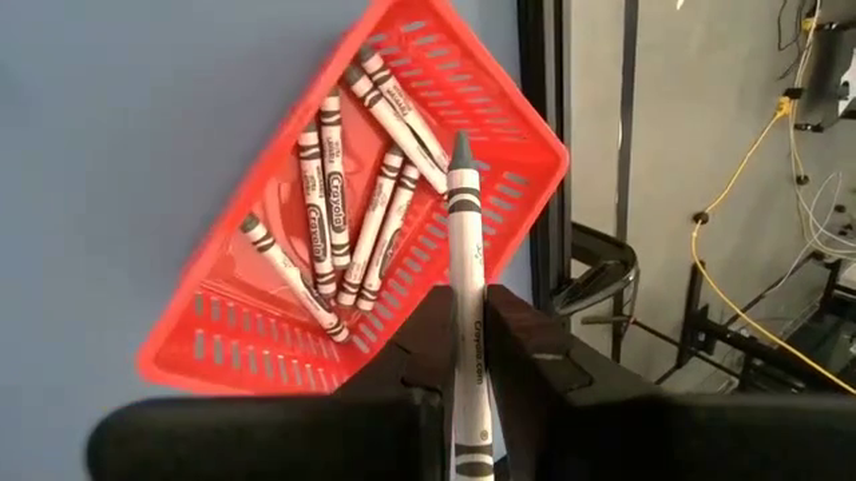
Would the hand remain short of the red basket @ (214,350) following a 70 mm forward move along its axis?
no
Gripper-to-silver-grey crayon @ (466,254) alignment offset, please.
I'd say 2 mm to the left and 16 mm up.
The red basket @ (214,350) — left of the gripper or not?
yes
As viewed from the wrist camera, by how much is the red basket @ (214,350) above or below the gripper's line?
Shift 39 mm down to line up.
